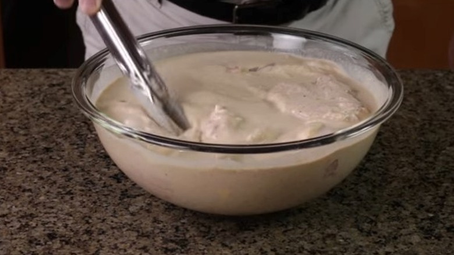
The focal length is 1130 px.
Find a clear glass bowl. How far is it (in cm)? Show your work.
Pixel: (240, 162)
Edge pixels: (98, 134), (398, 106)
Span in pixels = √((398 − 98)² + (134 − 106)²) = 301 px
Real span ≈ 26.2 cm
Distance from the camera = focal length × real span ÷ span in pixels = 1130 × 26.2 ÷ 301 = 98.4 cm
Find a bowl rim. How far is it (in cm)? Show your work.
Pixel: (239, 148)
Edge pixels: (74, 94), (402, 94)
Span in pixels = 402 − 74 = 328 px
Real span ≈ 29.3 cm
Distance from the camera = focal length × real span ÷ span in pixels = 1130 × 29.3 ÷ 328 = 100.9 cm
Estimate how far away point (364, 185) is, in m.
1.09
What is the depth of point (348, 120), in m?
1.04
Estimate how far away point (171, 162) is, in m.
0.96
